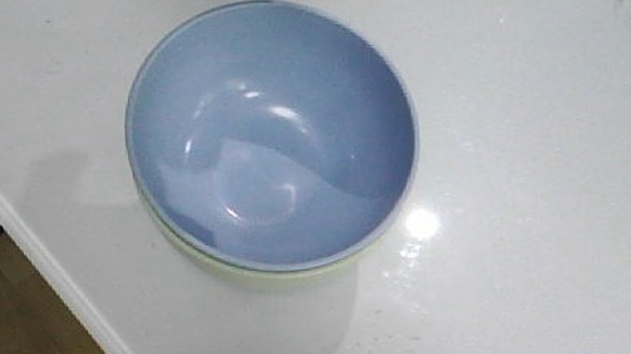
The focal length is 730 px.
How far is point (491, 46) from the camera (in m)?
0.465
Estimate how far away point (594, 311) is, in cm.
38.6
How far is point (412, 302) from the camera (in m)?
0.382
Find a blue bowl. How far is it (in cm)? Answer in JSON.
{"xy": [270, 121], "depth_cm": 38.9}
